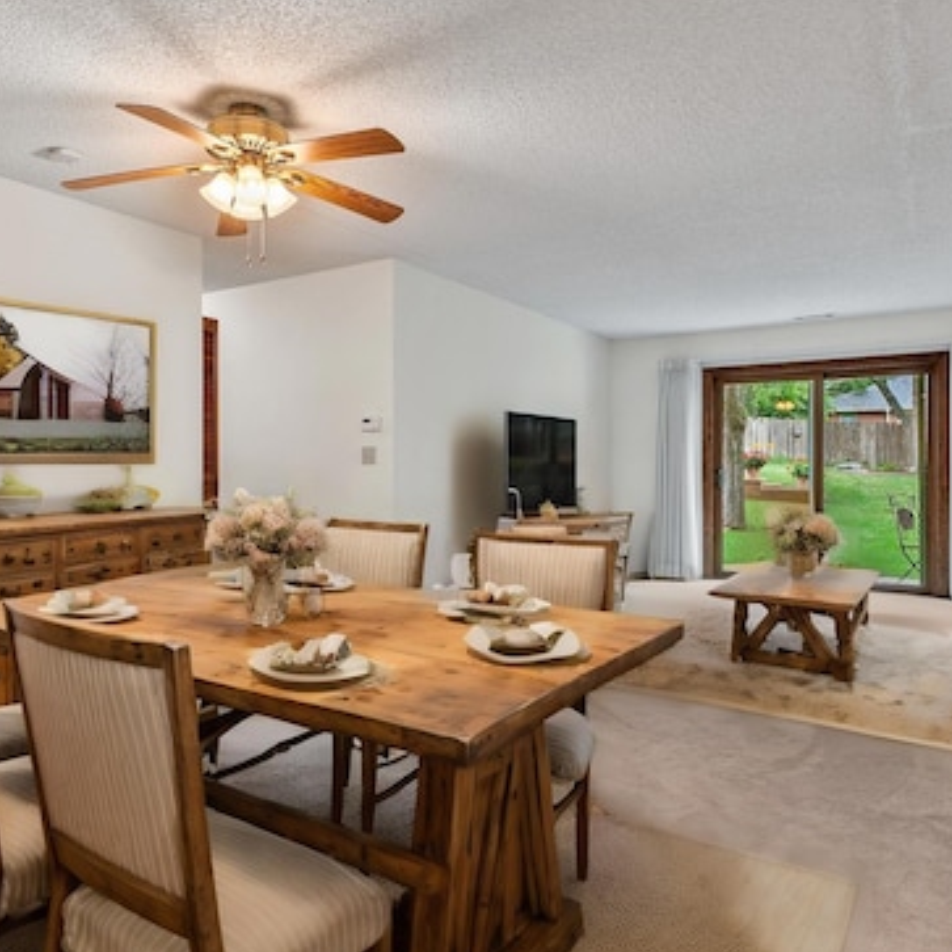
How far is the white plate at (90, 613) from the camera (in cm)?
216.4
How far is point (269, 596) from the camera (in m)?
2.133
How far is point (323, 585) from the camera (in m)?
2.635
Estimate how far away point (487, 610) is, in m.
2.242
